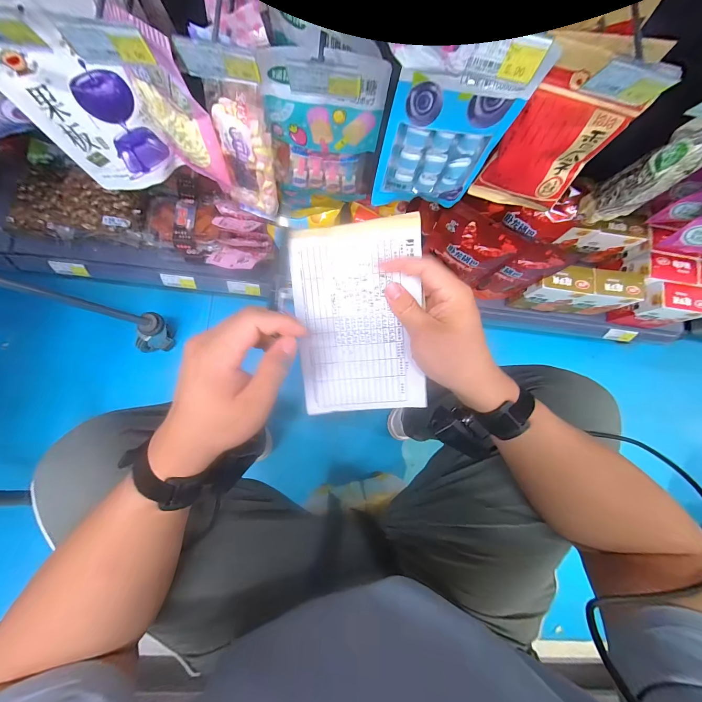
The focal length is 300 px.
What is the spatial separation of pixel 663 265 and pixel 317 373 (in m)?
0.913

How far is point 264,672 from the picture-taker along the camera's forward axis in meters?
0.296

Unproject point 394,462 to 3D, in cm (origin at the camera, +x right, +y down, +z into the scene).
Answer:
(13.2, 34.1, 91.1)

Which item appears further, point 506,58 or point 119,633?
point 506,58

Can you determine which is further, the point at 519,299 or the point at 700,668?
the point at 519,299

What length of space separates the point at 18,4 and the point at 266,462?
877 millimetres

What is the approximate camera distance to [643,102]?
0.354 metres

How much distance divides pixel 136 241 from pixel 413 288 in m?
0.705

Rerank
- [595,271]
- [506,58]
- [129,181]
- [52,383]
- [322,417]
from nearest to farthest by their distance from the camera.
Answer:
[506,58]
[129,181]
[595,271]
[322,417]
[52,383]

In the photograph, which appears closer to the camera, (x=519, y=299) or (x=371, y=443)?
(x=519, y=299)

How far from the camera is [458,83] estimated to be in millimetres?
364

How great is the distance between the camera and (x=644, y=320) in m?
0.769

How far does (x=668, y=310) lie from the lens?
2.375ft

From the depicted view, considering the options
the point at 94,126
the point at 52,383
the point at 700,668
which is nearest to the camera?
the point at 700,668

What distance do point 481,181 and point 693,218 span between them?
1.438ft

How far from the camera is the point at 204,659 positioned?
38.7 cm

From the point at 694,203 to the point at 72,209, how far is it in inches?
49.24

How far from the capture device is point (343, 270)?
0.988 ft

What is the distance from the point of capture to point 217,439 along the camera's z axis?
0.236 m

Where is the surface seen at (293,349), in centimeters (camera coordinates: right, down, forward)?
(-4.8, -0.2, 25.2)

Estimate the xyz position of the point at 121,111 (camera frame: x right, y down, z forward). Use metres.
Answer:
(-0.348, -0.363, 0.453)

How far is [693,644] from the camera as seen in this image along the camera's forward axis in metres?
0.215

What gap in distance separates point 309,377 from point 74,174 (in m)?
0.766
